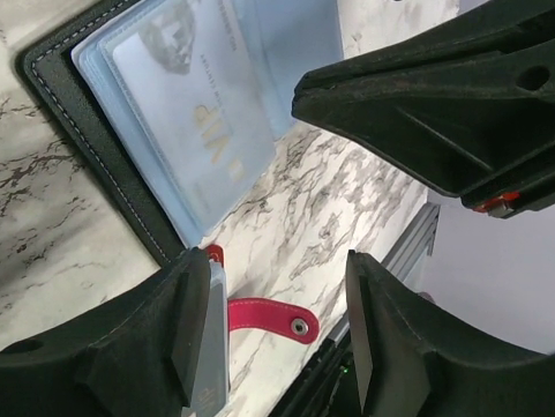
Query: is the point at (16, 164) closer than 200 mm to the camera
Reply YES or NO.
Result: YES.
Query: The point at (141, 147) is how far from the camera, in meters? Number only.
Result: 0.158
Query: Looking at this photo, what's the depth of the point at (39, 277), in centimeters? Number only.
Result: 15.0
